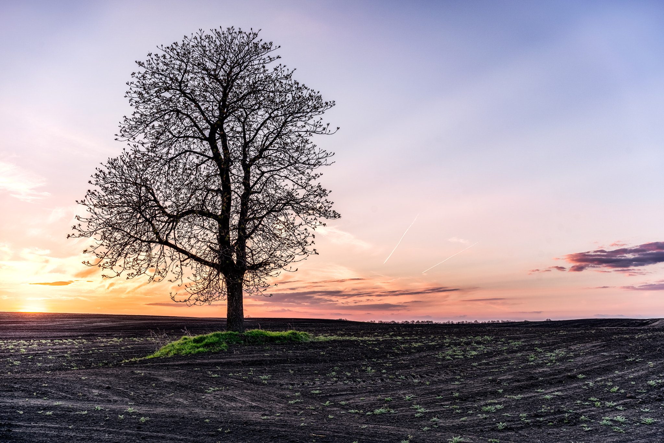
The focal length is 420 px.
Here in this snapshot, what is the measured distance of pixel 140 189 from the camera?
15477 millimetres

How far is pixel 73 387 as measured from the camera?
9.35 metres

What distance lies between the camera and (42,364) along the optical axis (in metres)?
13.5

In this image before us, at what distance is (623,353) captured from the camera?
13383 mm

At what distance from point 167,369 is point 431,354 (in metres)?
8.55

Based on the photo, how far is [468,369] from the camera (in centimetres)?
1195

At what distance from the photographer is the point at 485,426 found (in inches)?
293

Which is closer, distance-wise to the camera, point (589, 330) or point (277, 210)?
point (277, 210)

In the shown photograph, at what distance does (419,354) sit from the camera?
1459cm

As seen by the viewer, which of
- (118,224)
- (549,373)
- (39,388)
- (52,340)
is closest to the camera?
(39,388)

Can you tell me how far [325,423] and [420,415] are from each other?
1.88 m

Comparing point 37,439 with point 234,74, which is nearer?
point 37,439

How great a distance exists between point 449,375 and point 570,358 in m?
4.58

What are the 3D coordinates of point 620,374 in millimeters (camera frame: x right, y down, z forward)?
(7391, 3921, 10773)

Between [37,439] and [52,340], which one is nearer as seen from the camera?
[37,439]

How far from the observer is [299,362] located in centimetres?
1300

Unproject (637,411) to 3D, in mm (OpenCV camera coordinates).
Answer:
(5888, 3660, 8102)

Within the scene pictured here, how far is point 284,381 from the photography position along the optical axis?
10891mm

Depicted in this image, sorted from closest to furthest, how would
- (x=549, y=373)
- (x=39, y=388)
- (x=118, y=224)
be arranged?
(x=39, y=388), (x=549, y=373), (x=118, y=224)

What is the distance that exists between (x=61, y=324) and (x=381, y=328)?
21.1 meters

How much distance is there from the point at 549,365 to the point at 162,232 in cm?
1369

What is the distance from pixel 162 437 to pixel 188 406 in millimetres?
1858

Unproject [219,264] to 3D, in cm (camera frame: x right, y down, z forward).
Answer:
(-423, 163, 1586)
